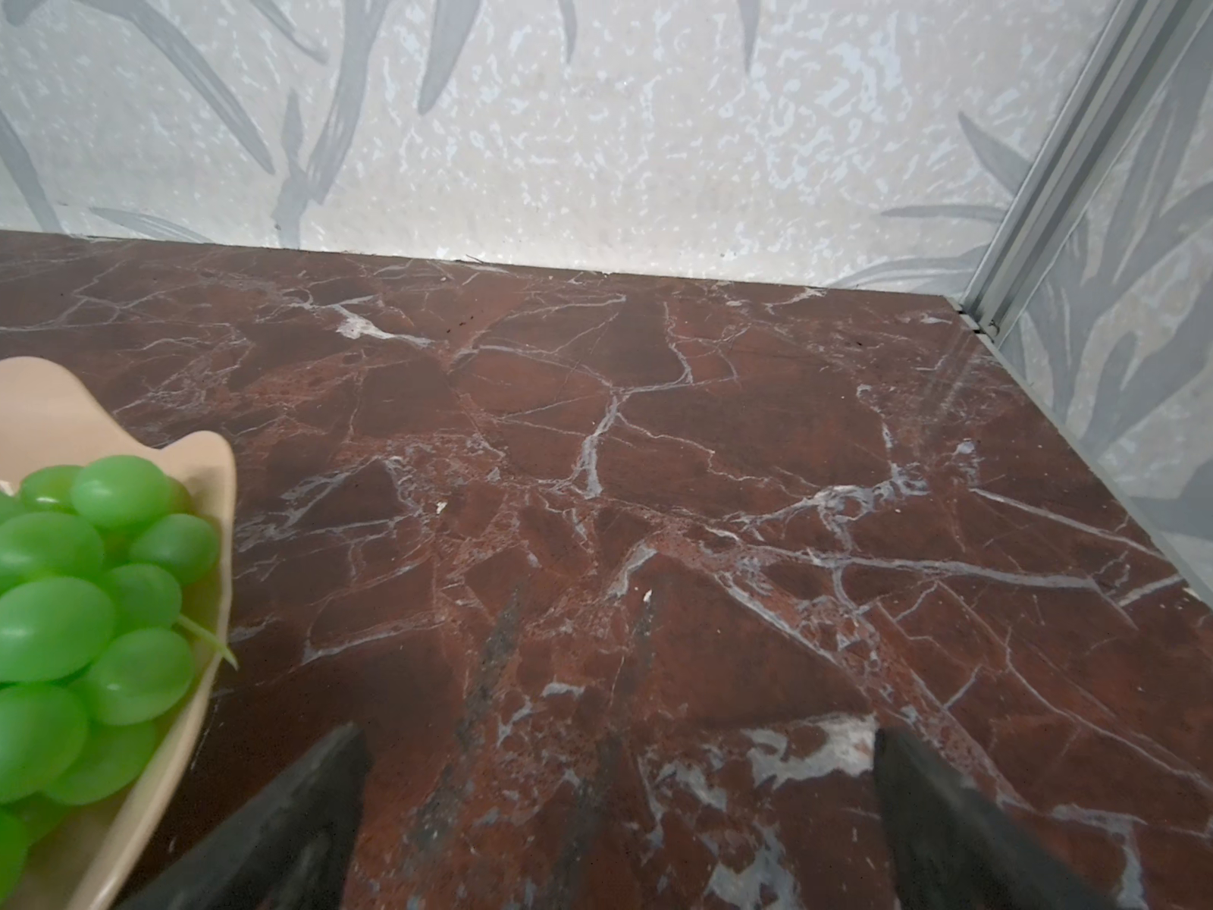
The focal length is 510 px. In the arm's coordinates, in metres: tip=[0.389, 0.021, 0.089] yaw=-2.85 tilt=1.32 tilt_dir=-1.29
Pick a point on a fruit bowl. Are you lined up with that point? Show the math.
Fruit bowl: pixel (22, 418)
Spot straight below the gripper: (593, 869)
Gap right in the image ~ -0.206 m
Gap up in the image ~ 0.109 m
Image right, in the arm's axes = (cos(yaw), sin(yaw)) = (cos(-2.85), sin(-2.85)) = (-0.958, -0.287)
Image up, in the arm's axes = (-sin(yaw), cos(yaw)) = (0.287, -0.958)
Move = gap right * image right + gap up * image up = -0.206 * (-0.958, -0.287) + 0.109 * (0.287, -0.958) = (0.229, -0.045) m
Target = tip + move = (0.389, 0.021) + (0.229, -0.045) = (0.618, -0.024) m
Distance to move = sqrt(0.229**2 + (-0.045)**2) = 0.233 m
Lined up (within 0.02 m)? 0.233 >= 0.02, so no
